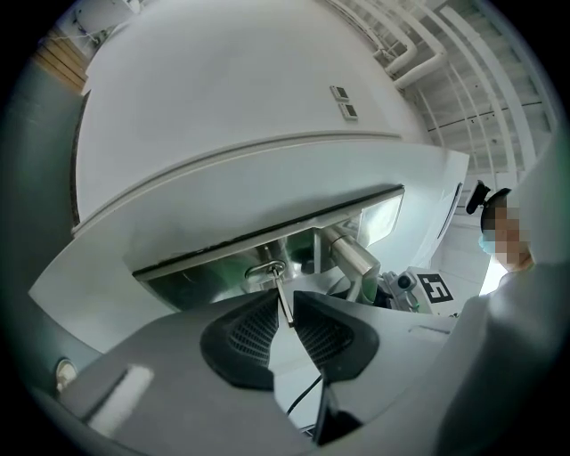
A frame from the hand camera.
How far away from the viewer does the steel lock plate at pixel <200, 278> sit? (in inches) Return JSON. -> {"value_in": 4.7}
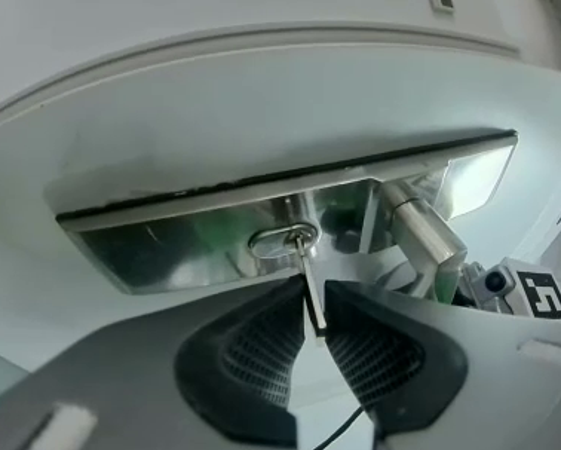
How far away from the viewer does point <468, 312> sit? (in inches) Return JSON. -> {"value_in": 2.4}
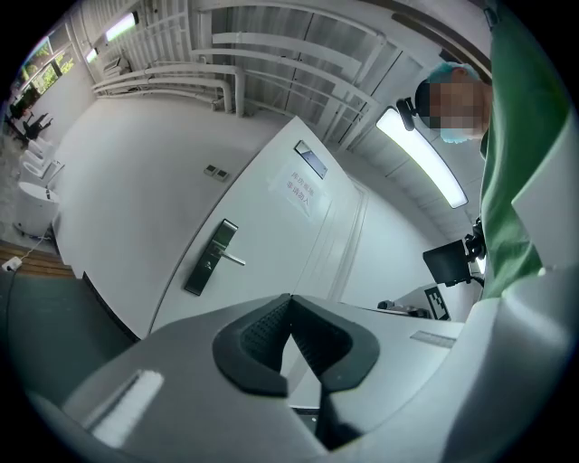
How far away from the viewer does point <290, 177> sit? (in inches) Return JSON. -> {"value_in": 29.2}
